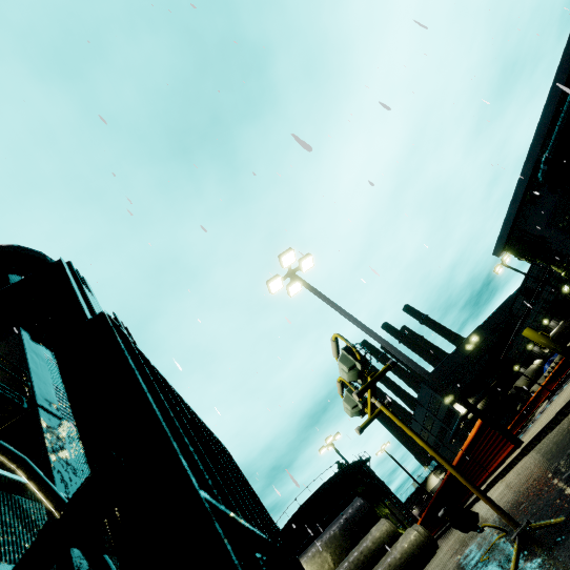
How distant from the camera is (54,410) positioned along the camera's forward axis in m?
8.35

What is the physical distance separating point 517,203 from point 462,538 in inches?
1206

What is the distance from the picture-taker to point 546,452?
16.1ft

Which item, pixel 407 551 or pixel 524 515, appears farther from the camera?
pixel 407 551

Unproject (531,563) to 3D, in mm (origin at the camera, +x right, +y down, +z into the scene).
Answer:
(1436, 1622, 1889)

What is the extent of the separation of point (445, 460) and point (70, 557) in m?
6.52

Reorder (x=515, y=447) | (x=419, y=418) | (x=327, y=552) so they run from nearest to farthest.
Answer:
(x=515, y=447) → (x=327, y=552) → (x=419, y=418)

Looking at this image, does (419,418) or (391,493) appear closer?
(391,493)

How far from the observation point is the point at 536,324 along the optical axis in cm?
4610

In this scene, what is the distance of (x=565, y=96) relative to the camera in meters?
23.9

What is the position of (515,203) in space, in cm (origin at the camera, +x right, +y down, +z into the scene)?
(1997, -696, 2941)

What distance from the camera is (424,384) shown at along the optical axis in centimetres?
5921

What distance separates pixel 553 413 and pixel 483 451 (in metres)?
4.94

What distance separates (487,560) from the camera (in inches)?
118

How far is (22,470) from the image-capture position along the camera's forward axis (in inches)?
64.9

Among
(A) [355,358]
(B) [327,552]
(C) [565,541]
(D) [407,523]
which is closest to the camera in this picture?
(C) [565,541]

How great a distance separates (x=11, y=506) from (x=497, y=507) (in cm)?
704

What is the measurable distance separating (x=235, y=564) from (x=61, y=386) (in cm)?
1237

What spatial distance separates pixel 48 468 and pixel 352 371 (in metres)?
7.22

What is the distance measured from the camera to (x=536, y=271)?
45.4m

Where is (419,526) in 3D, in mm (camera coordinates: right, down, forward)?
(4766, 8592, 11581)

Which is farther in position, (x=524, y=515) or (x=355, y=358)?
(x=524, y=515)

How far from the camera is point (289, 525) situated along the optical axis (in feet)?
136
